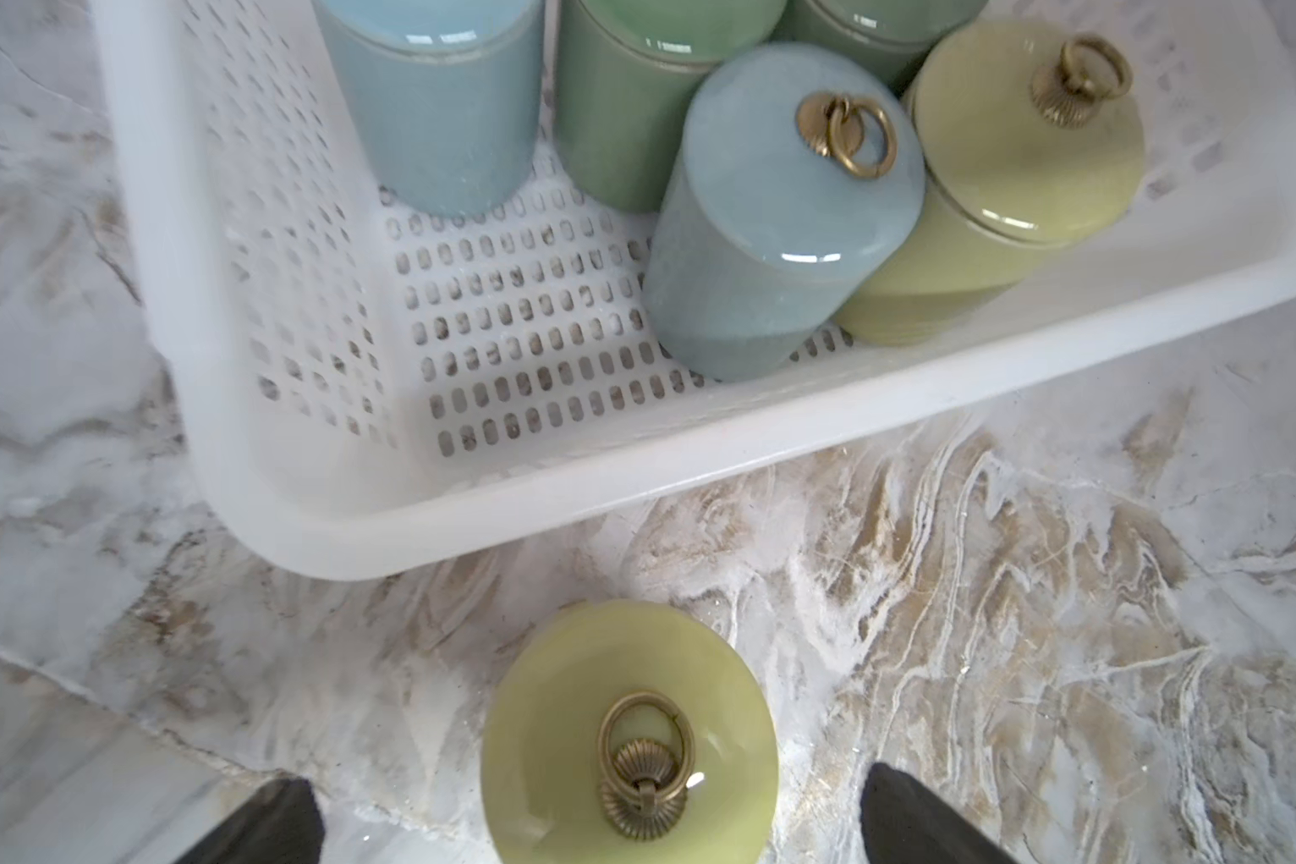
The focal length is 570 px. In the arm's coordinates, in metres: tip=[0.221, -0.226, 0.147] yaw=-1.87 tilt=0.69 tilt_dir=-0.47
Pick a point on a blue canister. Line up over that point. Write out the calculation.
Blue canister: at (433, 21)
Spot straight below the gripper: (566, 742)
Error right in the picture ≈ -0.041 m
Error up in the picture ≈ 0.183 m
Picture right, in the arm's axes = (cos(yaw), sin(yaw)) = (cos(-1.87), sin(-1.87)) = (-0.295, -0.956)
Picture up, in the arm's axes = (-sin(yaw), cos(yaw)) = (0.956, -0.295)
Move = error right * picture right + error up * picture up = -0.041 * (-0.295, -0.956) + 0.183 * (0.956, -0.295) = (0.187, -0.015) m
Target = tip + move = (0.221, -0.226) + (0.187, -0.015) = (0.408, -0.241) m
Distance to move = sqrt(0.187^2 + (-0.015)^2) = 0.188 m
Lined up before moving (within 0.02 m)? 0.188 >= 0.02, so no
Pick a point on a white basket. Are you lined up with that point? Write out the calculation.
White basket: at (433, 394)
Spot straight below the gripper: (566, 742)
Error right in the picture ≈ -0.047 m
Error up in the picture ≈ 0.109 m
Picture right, in the arm's axes = (cos(yaw), sin(yaw)) = (cos(-1.87), sin(-1.87)) = (-0.295, -0.956)
Picture up, in the arm's axes = (-sin(yaw), cos(yaw)) = (0.956, -0.295)
Move = error right * picture right + error up * picture up = -0.047 * (-0.295, -0.956) + 0.109 * (0.956, -0.295) = (0.118, 0.013) m
Target = tip + move = (0.221, -0.226) + (0.118, 0.013) = (0.339, -0.213) m
Distance to move = sqrt(0.118^2 + 0.013^2) = 0.119 m
Lined up (within 0.02 m)? 0.119 >= 0.02, so no
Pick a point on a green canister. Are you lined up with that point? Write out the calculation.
Green canister: at (1019, 102)
Spot straight below the gripper: (566, 742)
Error right in the picture ≈ 0.137 m
Error up in the picture ≈ 0.172 m
Picture right, in the arm's axes = (cos(yaw), sin(yaw)) = (cos(-1.87), sin(-1.87)) = (-0.295, -0.956)
Picture up, in the arm's axes = (-sin(yaw), cos(yaw)) = (0.956, -0.295)
Move = error right * picture right + error up * picture up = 0.137 * (-0.295, -0.956) + 0.172 * (0.956, -0.295) = (0.124, -0.182) m
Target = tip + move = (0.221, -0.226) + (0.124, -0.182) = (0.345, -0.408) m
Distance to move = sqrt(0.124^2 + (-0.182)^2) = 0.220 m
Lined up (within 0.02 m)? 0.220 >= 0.02, so no
